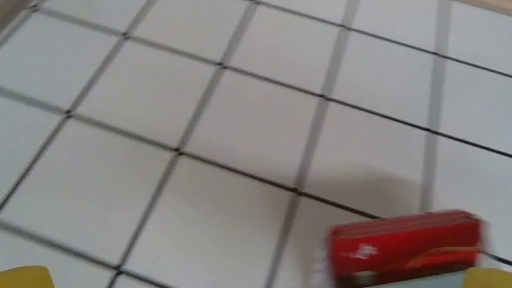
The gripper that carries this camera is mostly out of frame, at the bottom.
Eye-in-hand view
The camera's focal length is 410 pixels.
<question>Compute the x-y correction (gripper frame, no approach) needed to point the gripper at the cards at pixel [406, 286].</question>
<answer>right by 0.081 meters / down by 0.097 meters</answer>
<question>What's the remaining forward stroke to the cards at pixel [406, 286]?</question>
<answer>approximately 0.093 meters</answer>
